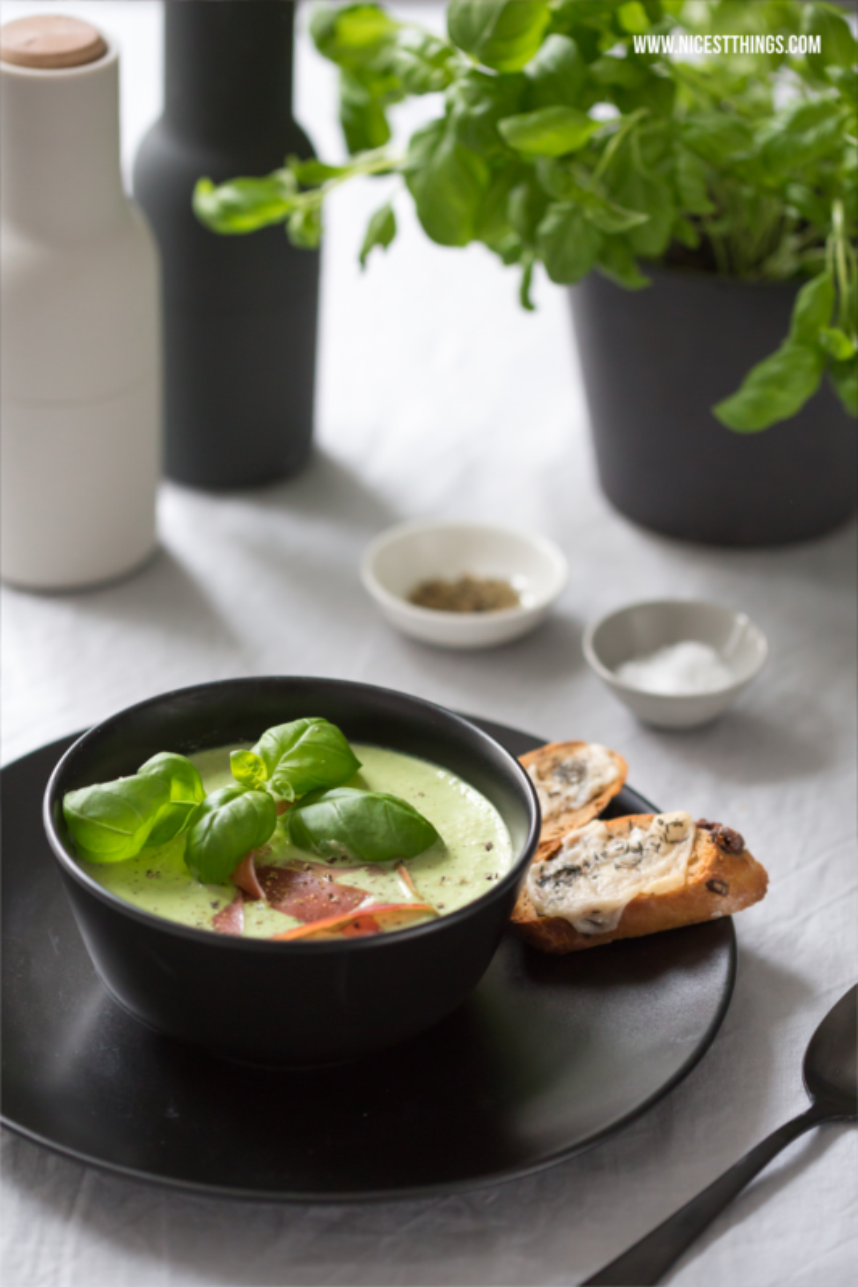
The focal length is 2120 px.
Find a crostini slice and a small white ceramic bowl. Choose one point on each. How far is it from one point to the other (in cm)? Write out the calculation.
Crostini slice: at (638, 875), depth ≈ 64.3 cm
Small white ceramic bowl: at (461, 559), depth ≈ 90.6 cm
Difference across the image ≈ 11.7 cm
Depth difference = 90.6 − 64.3 = 26.3 cm
Distance = √(difference across the image² + depth difference²) = √(11.7² + 26.3²) = 28.8 cm
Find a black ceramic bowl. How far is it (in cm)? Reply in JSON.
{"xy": [292, 973], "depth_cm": 55.7}
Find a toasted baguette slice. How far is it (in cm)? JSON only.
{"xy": [660, 910], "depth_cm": 63.2}
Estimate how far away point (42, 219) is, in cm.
78.9
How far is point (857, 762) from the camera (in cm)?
78.7
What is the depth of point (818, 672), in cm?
84.4
